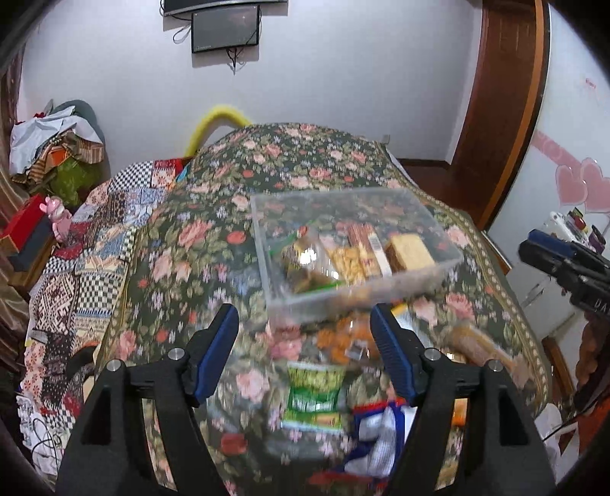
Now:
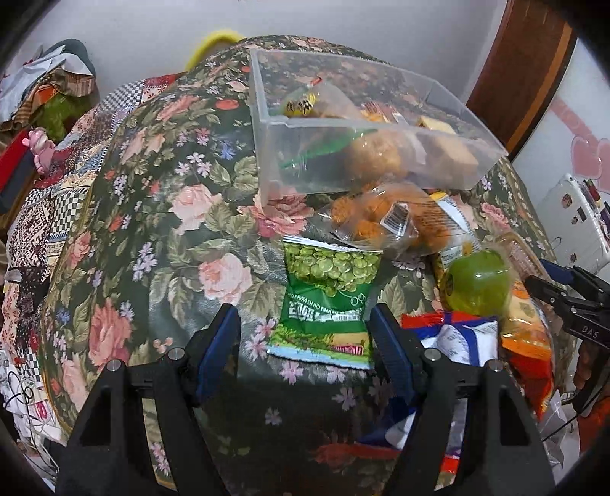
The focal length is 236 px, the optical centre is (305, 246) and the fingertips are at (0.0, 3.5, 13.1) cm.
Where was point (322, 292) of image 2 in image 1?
[310, 393]
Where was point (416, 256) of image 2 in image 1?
[375, 362]
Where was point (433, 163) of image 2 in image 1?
[398, 285]
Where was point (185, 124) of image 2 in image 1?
[206, 256]
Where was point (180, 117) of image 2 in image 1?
[199, 247]
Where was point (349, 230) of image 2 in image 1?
[327, 354]
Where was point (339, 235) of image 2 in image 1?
[321, 357]
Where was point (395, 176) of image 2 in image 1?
[361, 315]
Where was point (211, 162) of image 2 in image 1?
[231, 297]
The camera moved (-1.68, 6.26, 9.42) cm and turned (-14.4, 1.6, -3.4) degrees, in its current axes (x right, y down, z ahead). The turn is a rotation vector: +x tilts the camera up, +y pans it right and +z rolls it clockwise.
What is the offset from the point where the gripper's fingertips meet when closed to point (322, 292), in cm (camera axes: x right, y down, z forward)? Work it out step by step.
Match in image 1: (310, 393)
Lens distortion: too large to triangulate
Depth by eye ≈ 12.5 cm
Right of the camera = (x - centre x) × depth / focal length = (322 - 305) × 12.5 / 236 = 0.9 cm
Down from the camera = (y - centre y) × depth / focal length = (292 - 246) × 12.5 / 236 = 2.4 cm
Offset = (right, down, depth) - fingertips = (0.9, 2.4, 12.5) - (0.0, 3.5, 13.1) = (0.9, -1.1, -0.6) cm
Would closing now pinch that exact spot? maybe
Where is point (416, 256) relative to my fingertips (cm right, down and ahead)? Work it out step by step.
Match in image 1: (375, 362)
Lens distortion: large, but it mostly cancels out here
Corrected for the turn = (375, 362) rotated by (14.4, -1.6, 3.4) degrees = (358, 298)
Parallax in x = 358 - 416 = -58 px
Pixels from centre = 358 - 305 = 53 px
Depth = (focal length × move right - pixels from centre × move ahead) / parallax = (236 × (-1.68) - 53 × 9.42) / (-58) = (-396.48 - 499.26) / (-58) = -895.74 / (-58) = 15.4 cm
Right of the camera ≈ 7.8 cm
Down from the camera ≈ 0.7 cm
Offset = (right, down, depth) - fingertips = (7.8, 0.7, 15.4) - (0.0, 3.5, 13.1) = (7.8, -2.8, 2.3) cm
Would closing now pinch that exact spot? no
